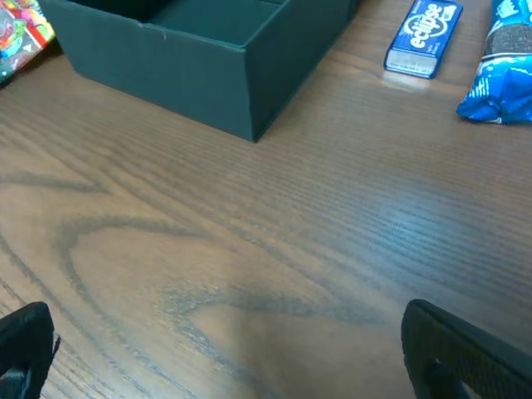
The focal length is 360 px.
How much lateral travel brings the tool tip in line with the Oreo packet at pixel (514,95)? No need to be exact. Right by 0.18 m
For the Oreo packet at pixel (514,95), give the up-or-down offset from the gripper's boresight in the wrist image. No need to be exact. Up by 0.04 m
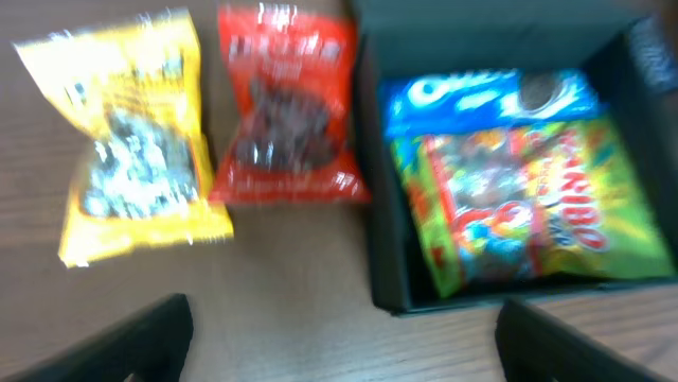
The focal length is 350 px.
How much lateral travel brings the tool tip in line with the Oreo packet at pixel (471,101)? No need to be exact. Right by 0.10 m
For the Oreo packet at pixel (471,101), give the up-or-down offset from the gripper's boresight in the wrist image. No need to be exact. Up by 0.02 m
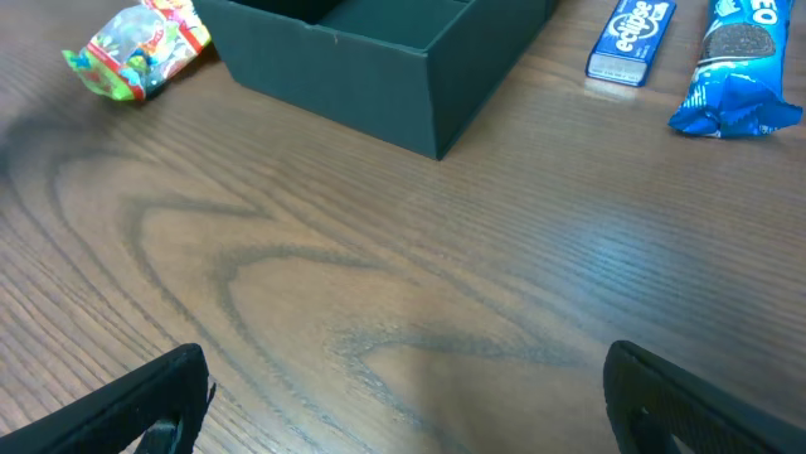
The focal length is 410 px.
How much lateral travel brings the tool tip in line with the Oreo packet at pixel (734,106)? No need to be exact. Right by 0.18 m
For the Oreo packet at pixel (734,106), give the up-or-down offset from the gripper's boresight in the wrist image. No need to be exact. Up by 0.04 m
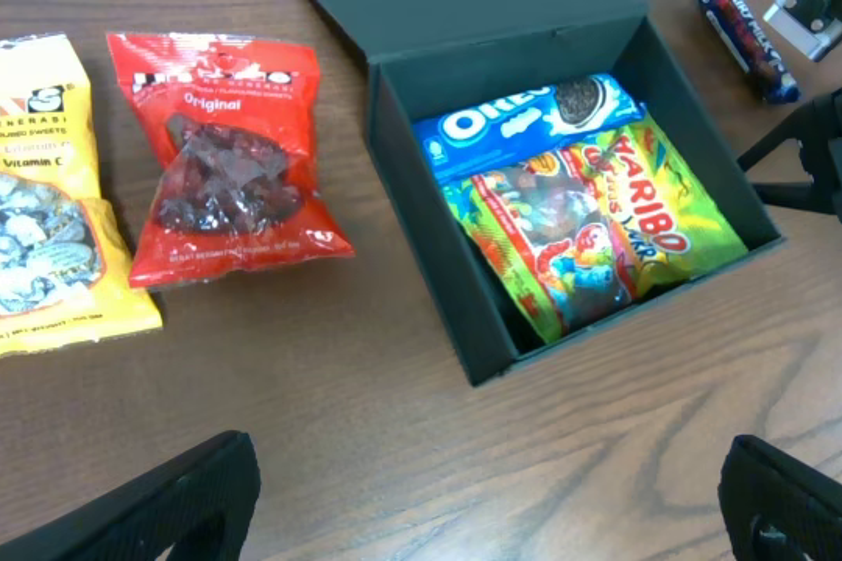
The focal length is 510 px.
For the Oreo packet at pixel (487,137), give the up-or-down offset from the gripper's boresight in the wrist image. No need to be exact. Up by 0.01 m
